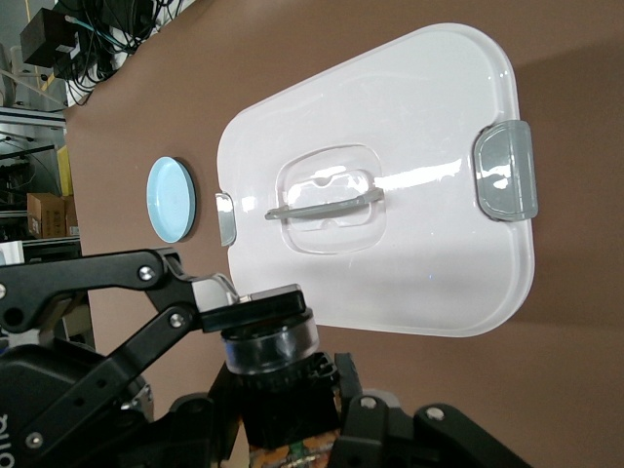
(1) In this photo, does the switch at (283, 385) lie less than 6 cm from the point the shot was taken from?
Solution: no
(2) In this photo, does the point at (351, 196) lie less than 20 cm from the point the shot was taken from?
Solution: no
(3) In this photo, does the point at (541, 93) lie less than 52 cm from the point the shot was taken from?
Solution: yes
(4) In this photo, does the point at (460, 136) lie less than 40 cm from the point the shot was taken from?
Solution: yes
(5) In this photo, does the point at (76, 92) lie less than 70 cm from the point the shot was taken from?
Solution: no
(6) In this photo, does the point at (428, 387) lie less than 80 cm from the point the shot was taken from?
Solution: yes
